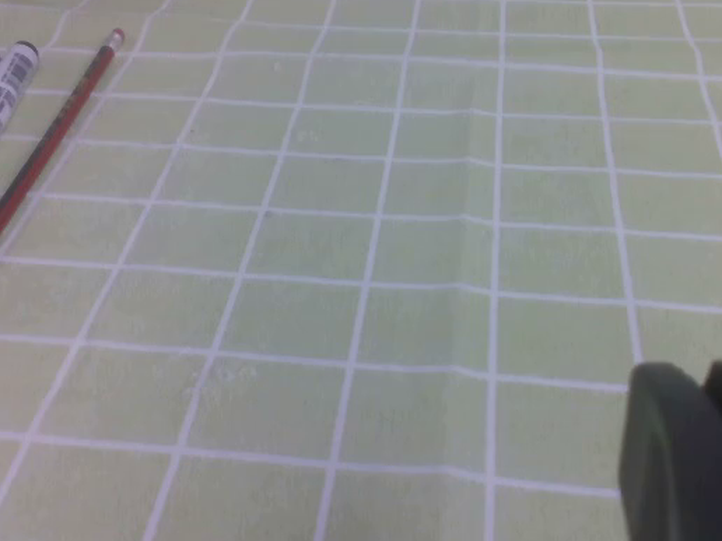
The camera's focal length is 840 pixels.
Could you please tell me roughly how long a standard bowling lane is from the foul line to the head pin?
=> A standard bowling lane is about 18.3 metres, or 60 feet, from the foul line to the head pin.
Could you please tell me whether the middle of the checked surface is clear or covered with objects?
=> Clear of objects
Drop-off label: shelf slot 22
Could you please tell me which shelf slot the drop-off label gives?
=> Shelf slot 22
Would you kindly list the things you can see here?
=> I can see a pale green surface with a white grid, a thin dark red pencil-like stick, part of a white cylindrical object with dark markings, and part of a dark gripper.
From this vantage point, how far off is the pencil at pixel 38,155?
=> 14.6 inches
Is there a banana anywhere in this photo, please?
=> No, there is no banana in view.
